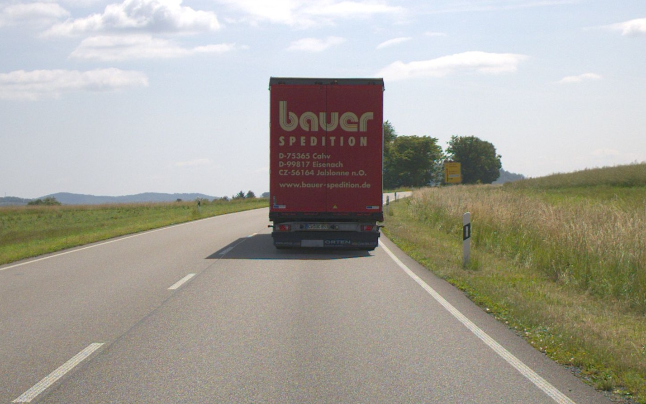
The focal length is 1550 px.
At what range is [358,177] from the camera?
33860 mm

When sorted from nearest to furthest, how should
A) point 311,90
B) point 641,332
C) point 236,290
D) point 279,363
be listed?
point 279,363 < point 641,332 < point 236,290 < point 311,90

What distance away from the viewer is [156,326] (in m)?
16.7

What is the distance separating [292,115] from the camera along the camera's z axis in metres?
33.8

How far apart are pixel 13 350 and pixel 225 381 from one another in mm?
3123

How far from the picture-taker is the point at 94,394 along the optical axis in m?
11.2

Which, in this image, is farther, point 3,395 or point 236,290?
point 236,290

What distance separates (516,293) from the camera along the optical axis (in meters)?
21.8

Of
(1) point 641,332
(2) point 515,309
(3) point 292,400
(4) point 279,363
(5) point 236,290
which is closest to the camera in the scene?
(3) point 292,400

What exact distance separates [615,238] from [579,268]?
1.21 m

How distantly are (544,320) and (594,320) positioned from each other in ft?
2.08

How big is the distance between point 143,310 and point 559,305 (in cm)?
539

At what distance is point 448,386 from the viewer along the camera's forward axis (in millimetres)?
11979

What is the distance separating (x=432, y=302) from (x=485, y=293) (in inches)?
72.0

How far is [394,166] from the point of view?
1336 inches

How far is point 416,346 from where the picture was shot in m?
15.0

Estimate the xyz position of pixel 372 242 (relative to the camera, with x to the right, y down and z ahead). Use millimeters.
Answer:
(1091, 877, 33939)

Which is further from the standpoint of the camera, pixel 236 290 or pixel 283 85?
pixel 283 85

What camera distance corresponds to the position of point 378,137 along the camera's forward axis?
33851 millimetres

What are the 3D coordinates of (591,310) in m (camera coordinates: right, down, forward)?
(3.27, 1.31, 18.91)

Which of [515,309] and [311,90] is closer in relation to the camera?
[515,309]

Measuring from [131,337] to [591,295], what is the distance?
9.02m

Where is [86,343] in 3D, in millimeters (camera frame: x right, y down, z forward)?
(-2285, 1350, 14921)
